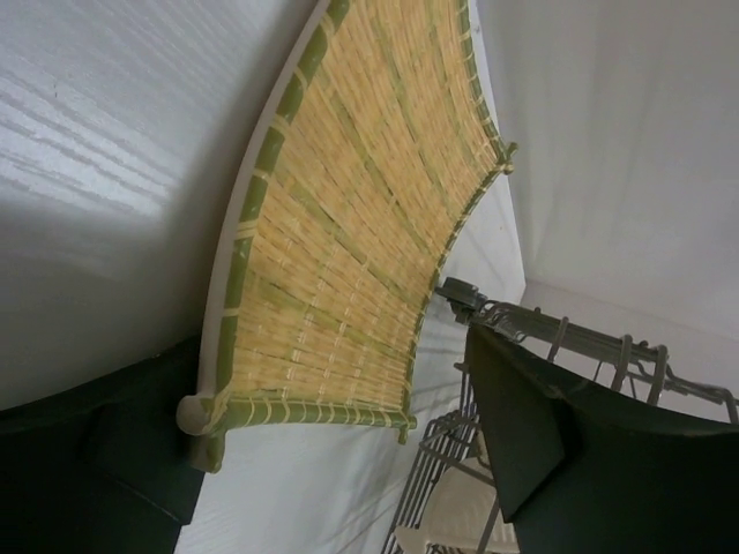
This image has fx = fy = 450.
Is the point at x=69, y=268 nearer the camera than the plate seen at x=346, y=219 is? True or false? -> True.
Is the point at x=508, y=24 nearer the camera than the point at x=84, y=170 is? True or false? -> False.
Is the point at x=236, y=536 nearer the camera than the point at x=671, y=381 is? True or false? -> True.
